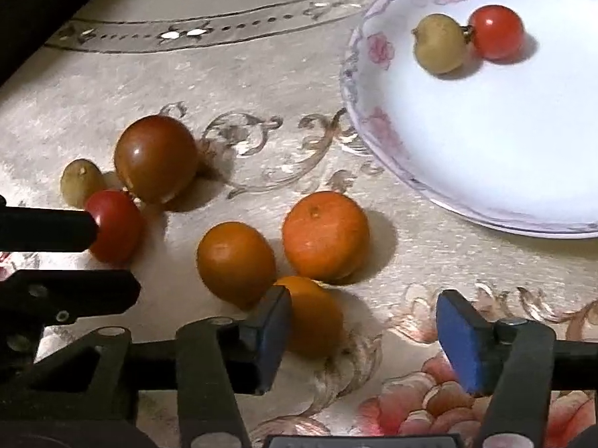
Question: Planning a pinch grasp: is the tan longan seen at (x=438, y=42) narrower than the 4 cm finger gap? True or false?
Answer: True

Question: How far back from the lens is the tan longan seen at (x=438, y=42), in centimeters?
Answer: 23 cm

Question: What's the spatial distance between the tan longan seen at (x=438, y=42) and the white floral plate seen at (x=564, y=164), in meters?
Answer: 0.08 m

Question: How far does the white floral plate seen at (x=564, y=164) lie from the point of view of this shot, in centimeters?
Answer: 21 cm

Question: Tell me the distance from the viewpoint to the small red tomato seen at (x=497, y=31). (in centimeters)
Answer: 23 cm

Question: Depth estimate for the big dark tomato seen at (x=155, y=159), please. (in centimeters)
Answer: 21 cm

